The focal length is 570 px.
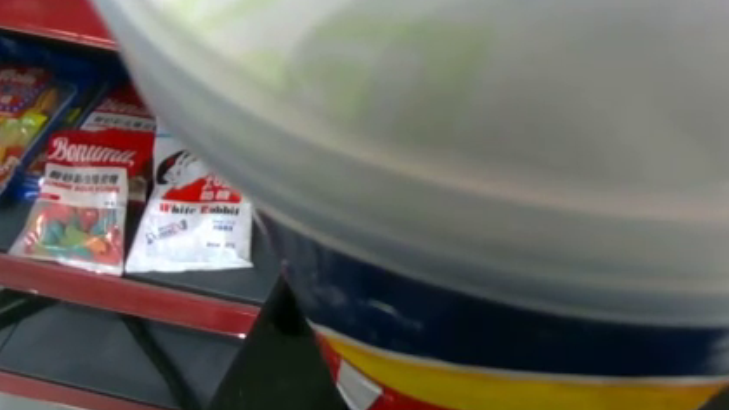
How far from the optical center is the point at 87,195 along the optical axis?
0.687 metres

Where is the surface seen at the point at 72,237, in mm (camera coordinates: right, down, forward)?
(-326, 36, 678)

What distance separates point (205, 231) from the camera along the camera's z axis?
662 mm

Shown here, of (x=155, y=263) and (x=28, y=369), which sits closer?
(x=155, y=263)

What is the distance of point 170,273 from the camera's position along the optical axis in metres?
0.662

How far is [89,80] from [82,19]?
20.84 inches

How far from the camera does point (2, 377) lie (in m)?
1.046

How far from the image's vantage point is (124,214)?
0.680 metres

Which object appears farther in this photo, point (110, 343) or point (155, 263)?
point (110, 343)

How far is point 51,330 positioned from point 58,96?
1.628ft

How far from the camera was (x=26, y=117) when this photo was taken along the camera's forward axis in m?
0.748

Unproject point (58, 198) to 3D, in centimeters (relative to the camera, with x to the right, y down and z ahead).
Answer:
(-34.8, -0.8, 69.1)

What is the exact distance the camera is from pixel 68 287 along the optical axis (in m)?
0.687

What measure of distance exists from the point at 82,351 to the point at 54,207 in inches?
18.15

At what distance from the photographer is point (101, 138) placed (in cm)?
71.9

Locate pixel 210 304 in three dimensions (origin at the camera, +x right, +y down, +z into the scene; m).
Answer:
(-0.168, 0.111, 0.657)

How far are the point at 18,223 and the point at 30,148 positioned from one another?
0.094 metres

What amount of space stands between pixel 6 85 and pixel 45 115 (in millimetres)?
75

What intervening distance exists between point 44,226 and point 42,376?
0.477 m

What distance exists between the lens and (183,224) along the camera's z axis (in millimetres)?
667
